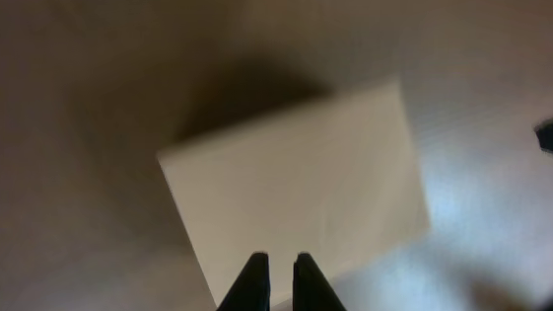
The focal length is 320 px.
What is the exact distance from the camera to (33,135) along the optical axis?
296 millimetres

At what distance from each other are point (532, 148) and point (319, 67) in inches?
13.36

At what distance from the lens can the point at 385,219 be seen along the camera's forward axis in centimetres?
27.0

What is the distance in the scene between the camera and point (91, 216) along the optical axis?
0.312 metres

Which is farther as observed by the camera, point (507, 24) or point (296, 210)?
point (507, 24)

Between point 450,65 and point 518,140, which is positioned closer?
point 450,65

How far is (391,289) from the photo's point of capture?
398 millimetres

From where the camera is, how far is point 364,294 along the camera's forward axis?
0.388 metres

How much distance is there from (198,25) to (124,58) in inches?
3.09

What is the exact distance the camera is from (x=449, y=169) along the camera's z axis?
40.7cm

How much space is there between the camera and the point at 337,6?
0.357 meters

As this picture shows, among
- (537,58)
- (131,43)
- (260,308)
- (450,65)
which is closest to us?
(260,308)

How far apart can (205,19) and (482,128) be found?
0.373 metres

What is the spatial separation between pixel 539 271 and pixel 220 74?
0.531 metres

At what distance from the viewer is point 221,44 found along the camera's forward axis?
0.330 m

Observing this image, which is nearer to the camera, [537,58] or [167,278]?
[167,278]

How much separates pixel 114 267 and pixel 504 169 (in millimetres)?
495

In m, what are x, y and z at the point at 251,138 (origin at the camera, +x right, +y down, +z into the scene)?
(-0.018, -0.012, 0.240)

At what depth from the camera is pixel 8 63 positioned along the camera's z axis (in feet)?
0.948

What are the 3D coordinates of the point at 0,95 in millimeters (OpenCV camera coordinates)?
(-244, -53, 289)

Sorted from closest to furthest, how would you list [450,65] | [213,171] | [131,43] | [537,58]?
[213,171], [131,43], [450,65], [537,58]

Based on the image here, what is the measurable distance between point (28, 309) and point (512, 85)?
615 mm

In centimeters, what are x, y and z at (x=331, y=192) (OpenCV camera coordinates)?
(4.4, 2.9, 25.7)
